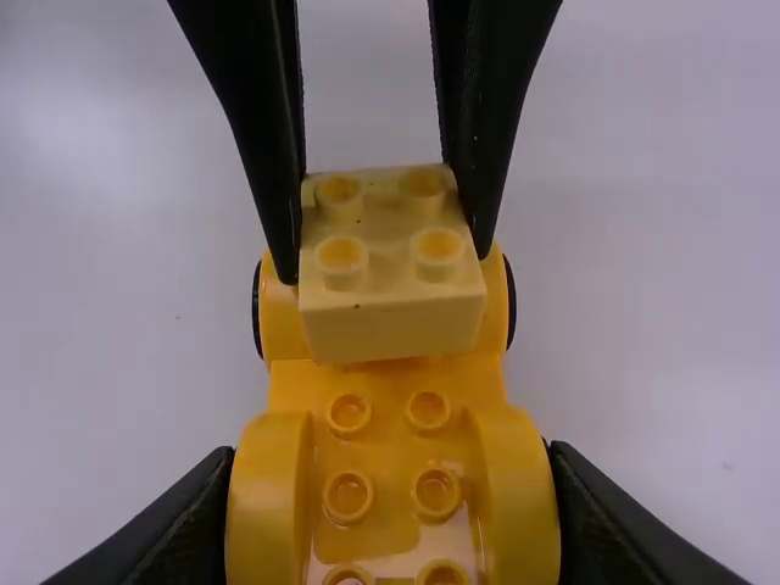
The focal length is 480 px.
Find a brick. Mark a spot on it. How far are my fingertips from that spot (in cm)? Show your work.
Where the fingertips would meet: pixel (395, 473), depth ≈ 9.5 cm
Brick: pixel (393, 319), depth ≈ 8.4 cm
Ahead = object depth − fingertip depth = 8.4 − 9.5 = -1.1 cm
Right of the fingertips ≈ 0.0 cm
Down from the fingertips ≈ -3.1 cm
Distance = √(ahead² + right² + down²) = √((-1.1)² + 0.0² + (-3.1)²) = 3.3 cm
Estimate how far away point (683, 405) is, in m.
0.119
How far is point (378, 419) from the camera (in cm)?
9.1
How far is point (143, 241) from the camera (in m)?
0.151
